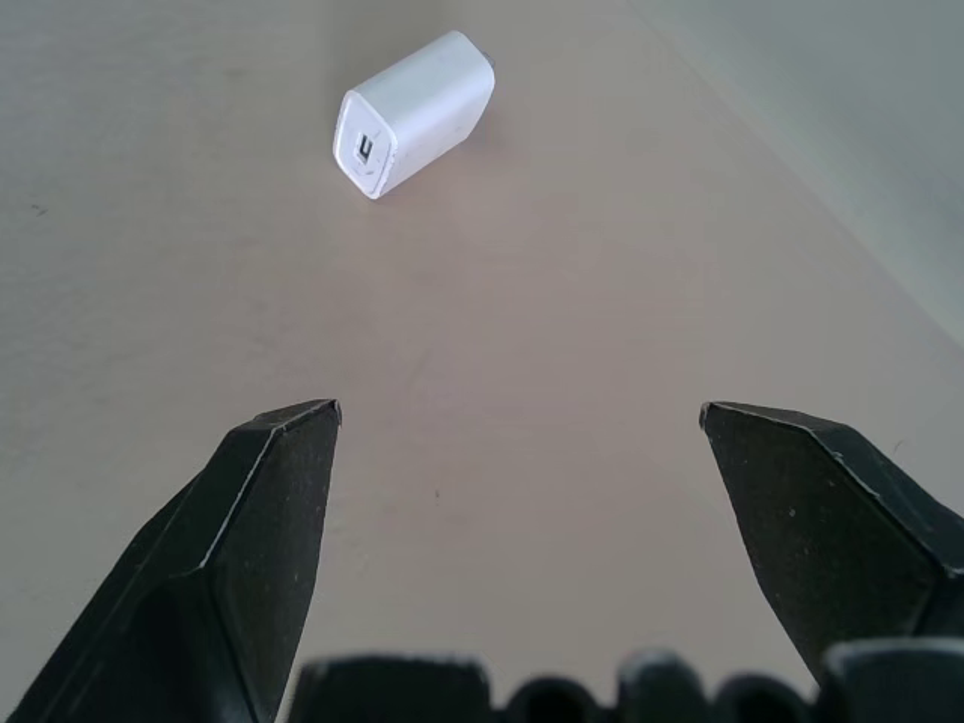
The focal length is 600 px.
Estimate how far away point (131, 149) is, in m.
0.18
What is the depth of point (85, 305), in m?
0.16
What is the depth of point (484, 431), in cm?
19.4
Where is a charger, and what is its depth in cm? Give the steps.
Pixel: (411, 113)
Opposite edges: (338, 163), (487, 59)
Size in the image = √((487 − 338)² + (163 − 59)²) = 182 px
Actual size ≈ 5.7 cm
Depth = focal length × actual size ÷ size in the image = 600 × 5.7 ÷ 182 = 18.8 cm
